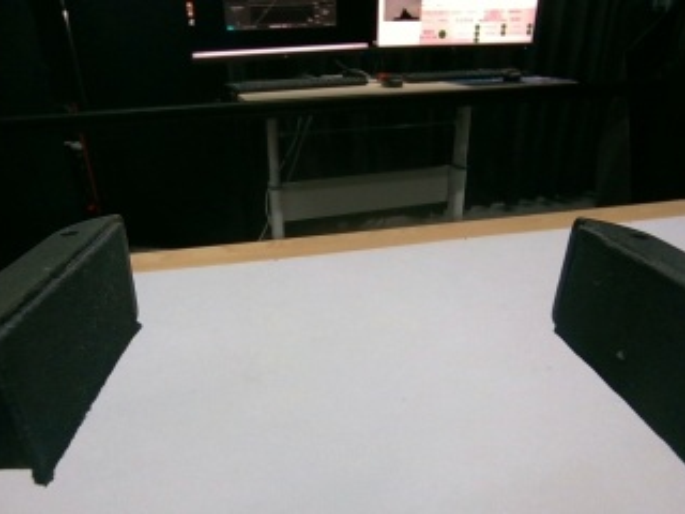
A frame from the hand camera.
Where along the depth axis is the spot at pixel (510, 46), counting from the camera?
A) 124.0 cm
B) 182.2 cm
B)
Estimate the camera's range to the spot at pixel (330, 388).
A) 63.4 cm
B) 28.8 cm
B)
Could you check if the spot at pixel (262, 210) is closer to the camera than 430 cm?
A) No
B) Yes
B)
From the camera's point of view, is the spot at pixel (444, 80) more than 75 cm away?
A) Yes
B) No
A)
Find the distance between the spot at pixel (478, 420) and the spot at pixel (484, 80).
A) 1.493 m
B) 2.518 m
A)
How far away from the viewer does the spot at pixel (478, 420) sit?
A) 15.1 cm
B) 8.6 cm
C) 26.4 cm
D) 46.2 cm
C)
